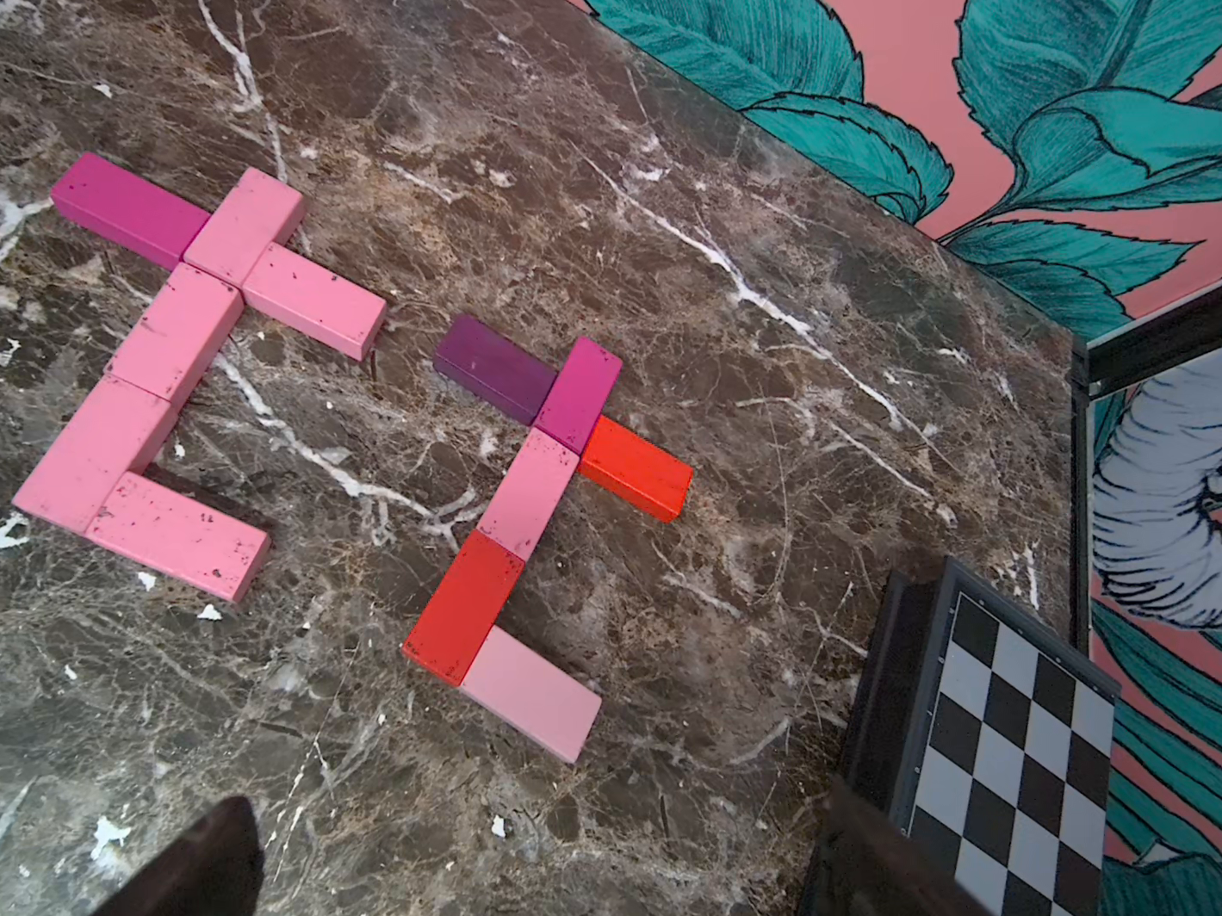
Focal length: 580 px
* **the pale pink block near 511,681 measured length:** 5.9 centimetres
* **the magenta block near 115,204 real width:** 3.1 centimetres
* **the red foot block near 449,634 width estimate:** 2.9 centimetres
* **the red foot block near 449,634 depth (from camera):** 25.8 centimetres
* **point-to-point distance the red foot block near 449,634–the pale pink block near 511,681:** 3.4 centimetres
